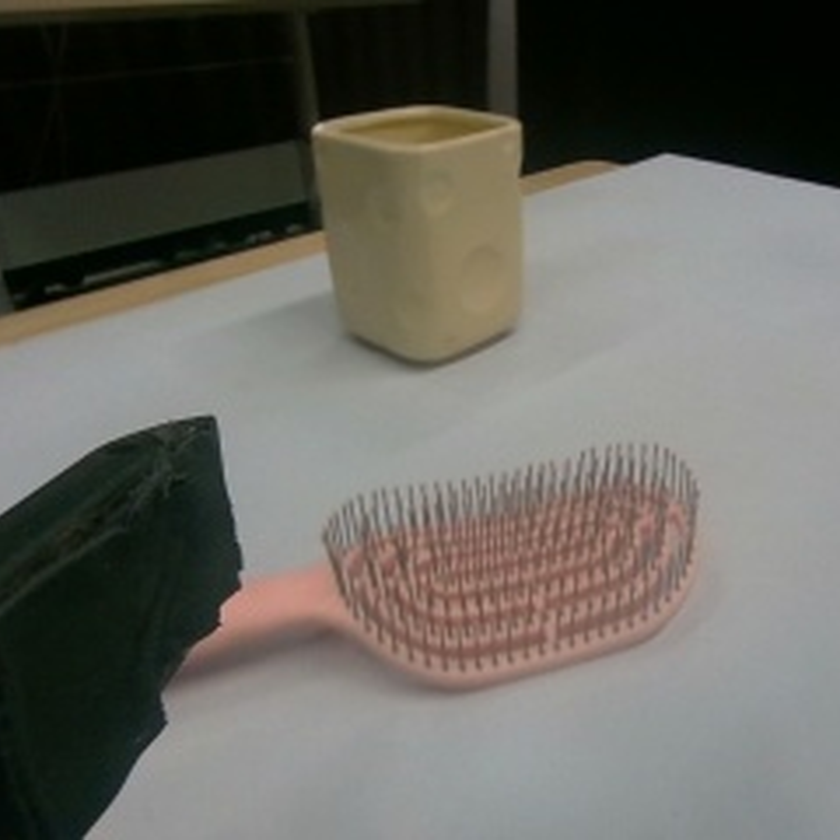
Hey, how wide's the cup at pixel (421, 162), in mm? 97 millimeters.
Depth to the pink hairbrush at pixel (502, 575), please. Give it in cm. 24.8 centimeters.
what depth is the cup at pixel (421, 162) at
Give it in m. 0.330 meters.
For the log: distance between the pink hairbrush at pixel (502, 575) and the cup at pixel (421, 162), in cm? 18.6 centimeters.
